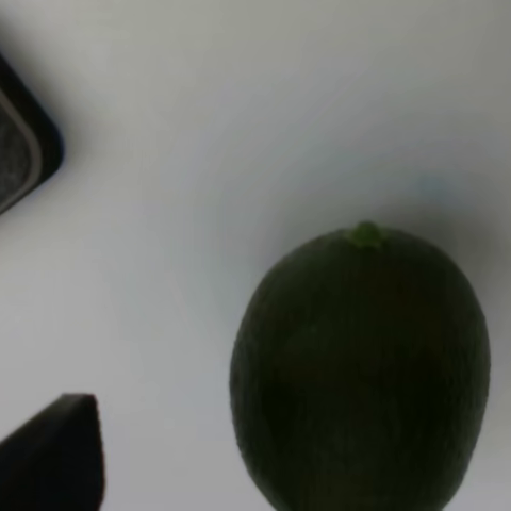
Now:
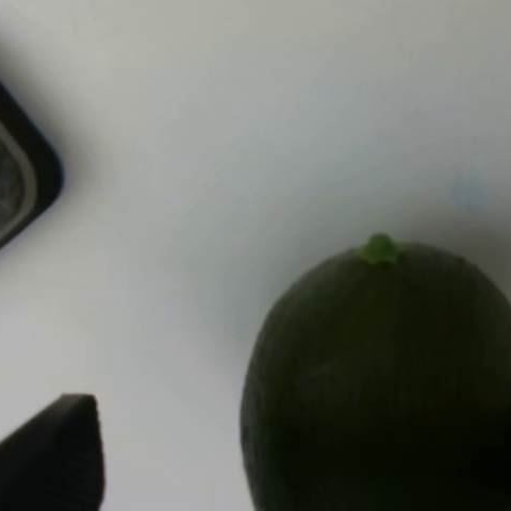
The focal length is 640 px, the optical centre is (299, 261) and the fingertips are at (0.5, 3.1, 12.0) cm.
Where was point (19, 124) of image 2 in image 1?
[26, 103]
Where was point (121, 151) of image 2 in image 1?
[119, 130]
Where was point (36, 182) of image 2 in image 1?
[41, 156]
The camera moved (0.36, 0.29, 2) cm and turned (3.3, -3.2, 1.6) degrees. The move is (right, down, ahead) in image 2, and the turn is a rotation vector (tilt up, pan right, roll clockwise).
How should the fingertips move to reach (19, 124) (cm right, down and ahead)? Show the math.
Match in image 1: (26, 103)
Lens distortion: small
Without the rotation = (26, 103) rotated by (-3.3, 3.2, -1.6) degrees = (67, 151)
Parallax in x = 67 - 19 = 48 px
Pixels from centre = 67 - 299 = -232 px
Depth = (focal length × move right - pixels from centre × move ahead) / parallax = (640 × 0.36 - (-232) × 2) / 48 = (230.4 - (-464)) / 48 = 694.4 / 48 = 14.5 cm
Right of the camera = (x - centre x) × depth / focal length = (19 - 299) × 14.5 / 640 = -6.3 cm
Down from the camera = (y - centre y) × depth / focal length = (124 - 261) × 14.5 / 640 = -3.1 cm
From the fingertips = (right, down, depth) - fingertips = (-6.3, -3.1, 14.5) - (0.5, 3.1, 12.0) = (-6.8, -6.2, 2.5) cm
Would the fingertips close on that exact spot? no
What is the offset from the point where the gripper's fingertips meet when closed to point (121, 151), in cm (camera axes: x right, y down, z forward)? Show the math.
Match in image 1: (119, 130)
Lens distortion: small
Without the rotation = (119, 130) rotated by (-3.3, 3.2, -1.6) degrees = (156, 174)
Parallax in x = 156 - 121 = 35 px
Pixels from centre = 156 - 299 = -143 px
Depth = (focal length × move right - pixels from centre × move ahead) / parallax = (640 × 0.36 - (-143) × 2) / 35 = (230.4 - (-286)) / 35 = 516.4 / 35 = 14.8 cm
Right of the camera = (x - centre x) × depth / focal length = (121 - 299) × 14.8 / 640 = -4.1 cm
Down from the camera = (y - centre y) × depth / focal length = (151 - 261) × 14.8 / 640 = -2.5 cm
From the fingertips = (right, down, depth) - fingertips = (-4.1, -2.5, 14.8) - (0.5, 3.1, 12.0) = (-4.6, -5.6, 2.8) cm
Would the fingertips close on that exact spot? no
